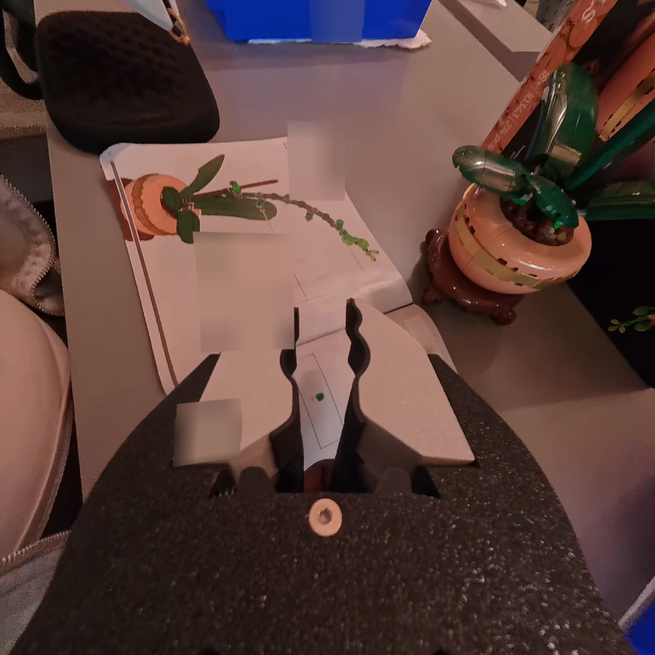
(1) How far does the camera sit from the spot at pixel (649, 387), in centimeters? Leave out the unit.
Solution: 21.8
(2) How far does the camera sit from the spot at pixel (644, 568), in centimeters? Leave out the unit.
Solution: 16.3
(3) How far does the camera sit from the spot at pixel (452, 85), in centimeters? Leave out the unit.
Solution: 35.8
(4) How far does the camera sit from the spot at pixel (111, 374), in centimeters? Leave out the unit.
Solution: 15.6
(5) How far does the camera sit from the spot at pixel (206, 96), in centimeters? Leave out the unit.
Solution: 24.3
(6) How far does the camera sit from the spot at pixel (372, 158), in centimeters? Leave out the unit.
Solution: 27.2
